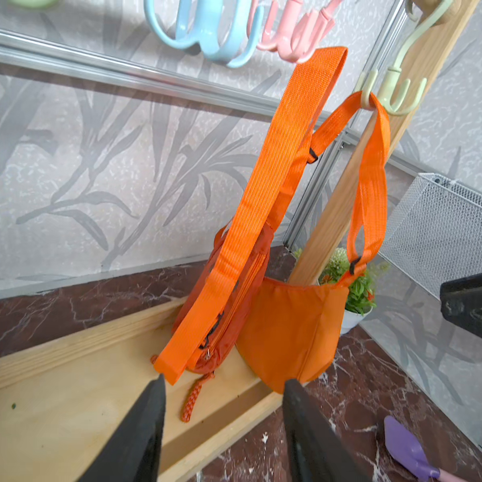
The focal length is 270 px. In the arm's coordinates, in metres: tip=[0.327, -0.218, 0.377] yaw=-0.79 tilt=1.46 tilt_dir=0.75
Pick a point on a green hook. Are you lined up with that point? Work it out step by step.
Green hook: at (391, 92)
Where the gripper would land if lowered straight down: below the picture
Error right in the picture ≈ 0.175 m
Error up in the picture ≈ 0.304 m
Picture right, in the arm's axes = (cos(yaw), sin(yaw)) = (cos(-0.79), sin(-0.79)) = (0.704, -0.710)
Picture up, in the arm's axes = (-sin(yaw), cos(yaw)) = (0.710, 0.704)
Move = error right · picture right + error up · picture up = 0.175 · (0.704, -0.710) + 0.304 · (0.710, 0.704) = (0.339, 0.090) m
Target = tip + move = (0.327, -0.218) + (0.339, 0.090) = (0.666, -0.128) m
Length of the move = √(0.339² + 0.090²) = 0.351 m
Lined up (within 0.02 m)? 0.351 ≥ 0.02, so no
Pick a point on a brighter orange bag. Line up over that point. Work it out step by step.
Brighter orange bag: at (291, 329)
Where the gripper would land if lowered straight down: below the picture
Error right in the picture ≈ 0.177 m
Error up in the picture ≈ 0.241 m
Picture right, in the arm's axes = (cos(yaw), sin(yaw)) = (cos(-0.79), sin(-0.79)) = (0.704, -0.710)
Picture up, in the arm's axes = (-sin(yaw), cos(yaw)) = (0.710, 0.704)
Move = error right · picture right + error up · picture up = 0.177 · (0.704, -0.710) + 0.241 · (0.710, 0.704) = (0.296, 0.044) m
Target = tip + move = (0.327, -0.218) + (0.296, 0.044) = (0.623, -0.174) m
Length of the move = √(0.296² + 0.044²) = 0.299 m
Lined up already (within 0.02 m)? 0.299 ≥ 0.02, so no
